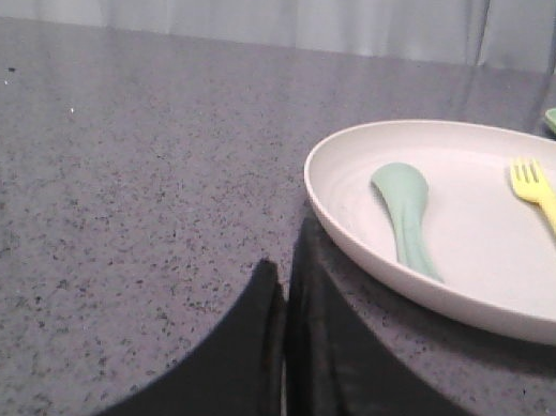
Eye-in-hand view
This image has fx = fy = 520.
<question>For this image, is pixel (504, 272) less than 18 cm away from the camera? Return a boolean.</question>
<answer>false</answer>
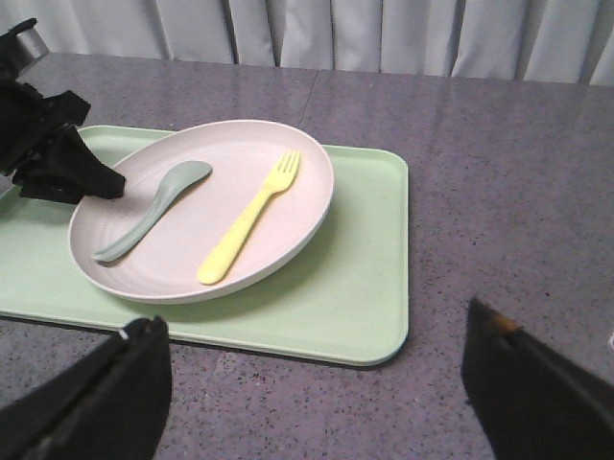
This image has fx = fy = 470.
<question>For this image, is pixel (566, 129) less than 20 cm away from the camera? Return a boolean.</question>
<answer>false</answer>
